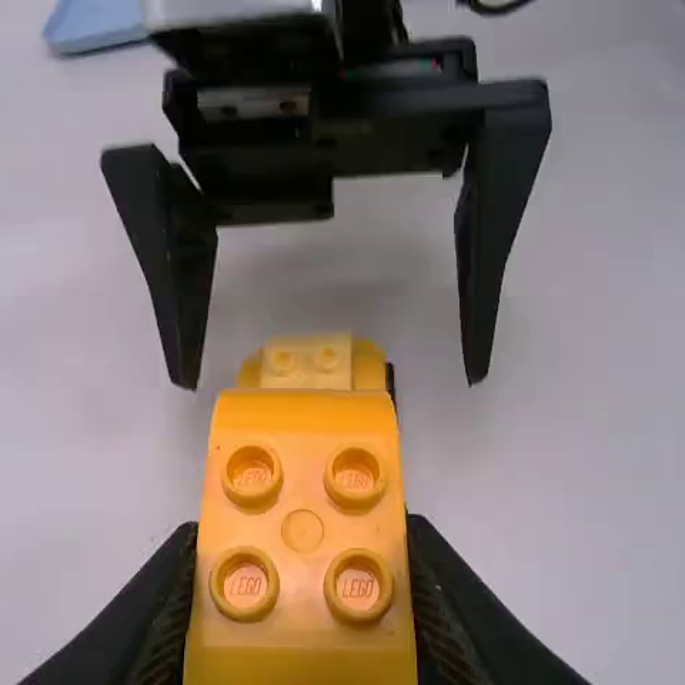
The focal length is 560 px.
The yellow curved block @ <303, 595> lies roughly 16 millimeters from the fingertips.
